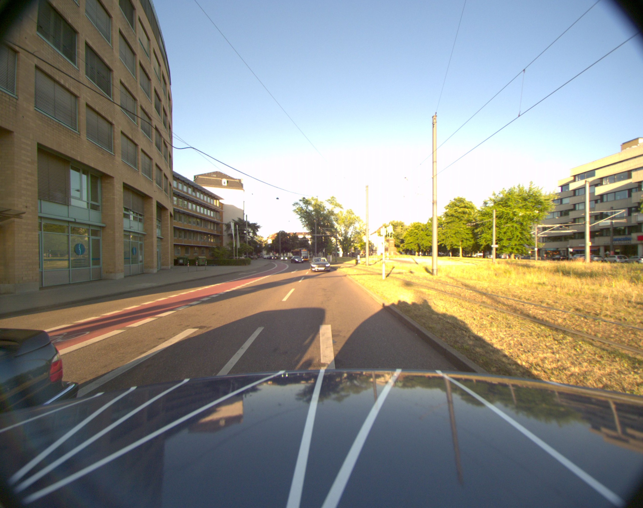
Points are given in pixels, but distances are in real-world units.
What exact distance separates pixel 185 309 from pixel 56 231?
14.7 metres

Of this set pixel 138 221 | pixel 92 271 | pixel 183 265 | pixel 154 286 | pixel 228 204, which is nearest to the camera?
pixel 154 286

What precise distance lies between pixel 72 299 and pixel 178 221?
37.2 meters

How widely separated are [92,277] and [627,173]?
88271mm

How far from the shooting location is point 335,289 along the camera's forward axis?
10.8m

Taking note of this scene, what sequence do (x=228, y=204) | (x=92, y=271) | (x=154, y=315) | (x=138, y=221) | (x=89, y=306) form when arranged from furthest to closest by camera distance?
(x=228, y=204) → (x=138, y=221) → (x=92, y=271) → (x=89, y=306) → (x=154, y=315)

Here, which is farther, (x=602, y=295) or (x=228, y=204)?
(x=228, y=204)

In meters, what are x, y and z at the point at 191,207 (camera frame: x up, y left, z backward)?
(10.02, 26.81, -46.14)

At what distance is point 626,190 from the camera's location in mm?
48343

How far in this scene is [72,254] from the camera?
1269 centimetres

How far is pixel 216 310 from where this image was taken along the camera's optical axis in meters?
7.33

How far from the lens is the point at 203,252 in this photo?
172 ft

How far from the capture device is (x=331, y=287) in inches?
460

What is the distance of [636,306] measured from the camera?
6967mm

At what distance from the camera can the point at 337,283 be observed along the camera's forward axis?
13.3 meters

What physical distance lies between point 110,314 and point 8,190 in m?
8.08

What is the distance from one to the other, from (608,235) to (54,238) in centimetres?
8805

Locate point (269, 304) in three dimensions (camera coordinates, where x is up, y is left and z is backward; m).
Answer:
(-1.69, 1.90, -8.02)

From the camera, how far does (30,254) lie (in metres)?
9.98

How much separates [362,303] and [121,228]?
57.6 feet

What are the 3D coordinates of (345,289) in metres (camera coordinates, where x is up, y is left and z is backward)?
(-1.59, -1.11, -10.79)

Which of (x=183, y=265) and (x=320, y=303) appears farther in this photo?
(x=183, y=265)

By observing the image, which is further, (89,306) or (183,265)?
(183,265)
